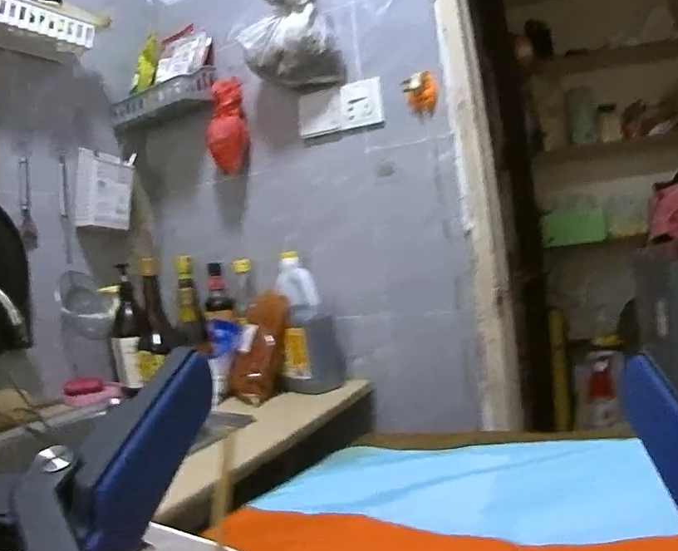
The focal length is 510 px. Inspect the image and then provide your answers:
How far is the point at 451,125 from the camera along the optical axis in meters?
0.831

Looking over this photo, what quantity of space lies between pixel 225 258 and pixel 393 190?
0.405m

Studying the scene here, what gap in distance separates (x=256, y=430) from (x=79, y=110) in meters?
0.779

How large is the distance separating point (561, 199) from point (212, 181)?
1.499m

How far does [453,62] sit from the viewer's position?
2.696ft

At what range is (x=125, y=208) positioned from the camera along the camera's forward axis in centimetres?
103.0

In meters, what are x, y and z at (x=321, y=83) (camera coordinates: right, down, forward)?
(-0.040, -0.362, 0.925)

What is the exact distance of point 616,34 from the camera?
1760mm

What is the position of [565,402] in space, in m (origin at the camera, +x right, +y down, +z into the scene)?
(0.816, 0.493, 1.724)

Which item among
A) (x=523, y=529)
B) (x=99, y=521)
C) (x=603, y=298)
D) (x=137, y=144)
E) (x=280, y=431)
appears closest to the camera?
(x=99, y=521)

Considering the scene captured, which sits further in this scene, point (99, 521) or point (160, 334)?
point (160, 334)

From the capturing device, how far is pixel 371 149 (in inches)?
35.44

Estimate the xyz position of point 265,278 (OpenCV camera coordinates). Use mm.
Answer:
(-149, 8, 1033)

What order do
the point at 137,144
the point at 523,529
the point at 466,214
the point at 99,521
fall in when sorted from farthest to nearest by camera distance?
the point at 137,144
the point at 466,214
the point at 523,529
the point at 99,521

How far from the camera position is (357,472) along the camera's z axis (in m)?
0.519

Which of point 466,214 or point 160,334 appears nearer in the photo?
point 466,214

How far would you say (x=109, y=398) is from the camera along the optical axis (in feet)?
3.040

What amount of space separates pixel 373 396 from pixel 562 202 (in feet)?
4.703

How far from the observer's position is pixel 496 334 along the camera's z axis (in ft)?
2.771

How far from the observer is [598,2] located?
69.81 inches

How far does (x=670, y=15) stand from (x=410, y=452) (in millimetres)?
2091

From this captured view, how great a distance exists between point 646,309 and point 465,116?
2.937 ft

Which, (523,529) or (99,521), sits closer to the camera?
(99,521)
